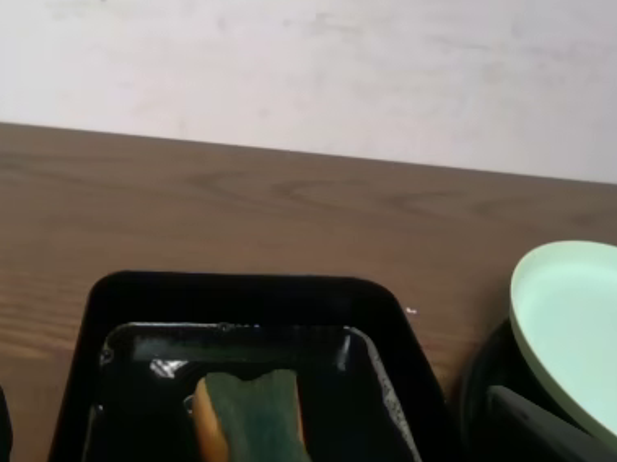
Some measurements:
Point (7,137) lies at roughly five hundred forty-three millimetres from the camera.
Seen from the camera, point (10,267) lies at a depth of three hundred sixty millimetres.
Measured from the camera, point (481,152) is six hundred forty-two millimetres away.
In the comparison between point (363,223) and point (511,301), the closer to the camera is point (511,301).
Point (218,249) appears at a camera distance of four hundred twenty-seven millimetres.
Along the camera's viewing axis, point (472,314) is four hundred eleven millimetres out.
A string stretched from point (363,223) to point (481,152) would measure two hundred nineteen millimetres.
